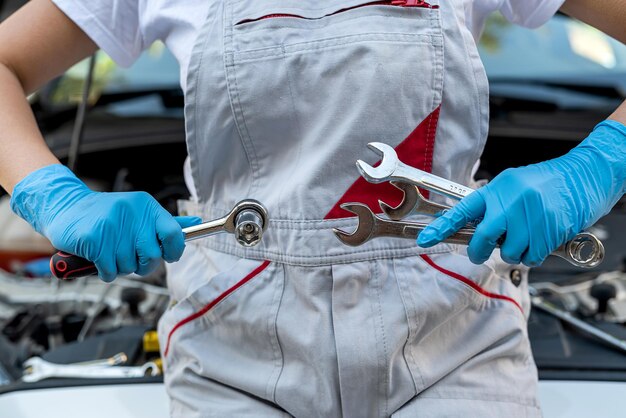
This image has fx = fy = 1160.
In camera coordinates, the blue nitrile glove located at <99, 222> has a depth of 104 cm.
In camera coordinates, the metal tool located at <459, 237> has a depth of 102 cm.
In camera coordinates, the ratchet has a depth of 103 cm.
In camera coordinates, the spot at <378, 258> has a depth of 106 cm.
In camera coordinates, the spot at <371, 70> has a depth of 104 cm.
In camera coordinates, the spot at <294, 65> has a depth of 105 cm.
The distance from the camera to the spot at <61, 39> is 117 cm.
Straight-line distance, the ratchet located at <230, 223> to the blue nitrile glove located at <99, 222>: 12 cm.
